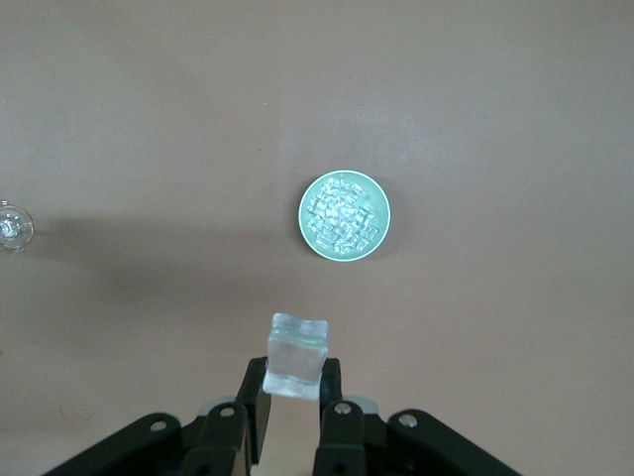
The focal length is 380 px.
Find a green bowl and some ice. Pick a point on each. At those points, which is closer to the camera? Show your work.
Green bowl: pixel (372, 198), depth ≈ 58.9 cm
Ice: pixel (298, 341), depth ≈ 15.7 cm
Compare the depths: 15.7 < 58.9
Answer: ice
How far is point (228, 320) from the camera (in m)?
0.64
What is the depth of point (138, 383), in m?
0.66
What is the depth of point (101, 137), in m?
0.59
